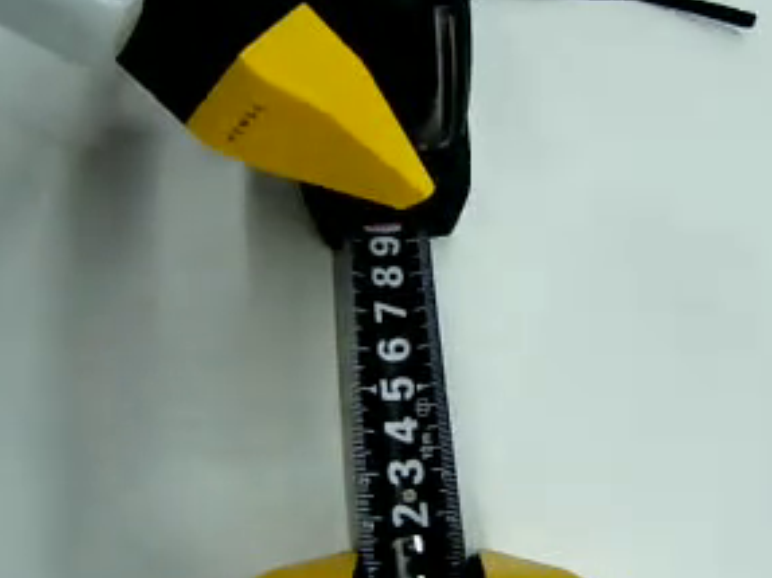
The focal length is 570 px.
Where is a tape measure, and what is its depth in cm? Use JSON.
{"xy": [412, 552], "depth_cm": 11.0}
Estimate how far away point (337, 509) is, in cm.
12.9
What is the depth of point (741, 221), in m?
0.163
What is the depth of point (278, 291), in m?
0.153
